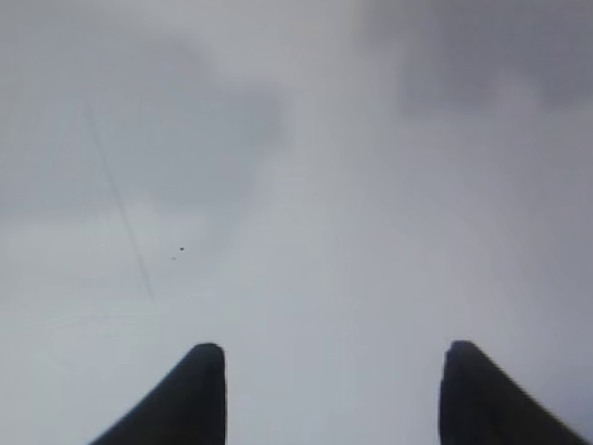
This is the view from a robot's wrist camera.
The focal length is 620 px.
Input: Work out how far the spot at pixel (292, 420) is from the camera's viewpoint. Answer in a sentence.
Output: The distance from the camera to the spot at pixel (292, 420) is 26 cm.
Input: What's the straight distance from the spot at pixel (220, 90) over to the spot at pixel (556, 315)? Answer in a sentence.
Output: The real-world distance between the spot at pixel (220, 90) and the spot at pixel (556, 315) is approximately 16 cm.
Input: Give the depth of the spot at pixel (556, 315) relative to the camera. Answer in a sentence.
Output: The distance from the camera to the spot at pixel (556, 315) is 25 cm.
Input: What is the distance between the camera and the spot at pixel (234, 354)? Answer in a sentence.
Output: The z-distance from the camera to the spot at pixel (234, 354) is 25 cm.
Input: What's the depth of the spot at pixel (65, 434) in this frame? Answer in a sentence.
Output: In this image, the depth of the spot at pixel (65, 434) is roughly 26 cm.
Input: What's the camera depth reading for the spot at pixel (220, 90)? Answer in a sentence.
Output: The estimated depth of the spot at pixel (220, 90) from the camera is 23 cm.
Input: Estimate the distance between the camera and the spot at pixel (462, 90). Answer in a sentence.
Output: From the lens, the spot at pixel (462, 90) is about 23 cm away.
Input: If you measured straight from the spot at pixel (65, 434) to the spot at pixel (234, 354) with a ruler, what would you get? Answer in a sentence.
Output: The straight-line distance between the spot at pixel (65, 434) and the spot at pixel (234, 354) is 7 cm.
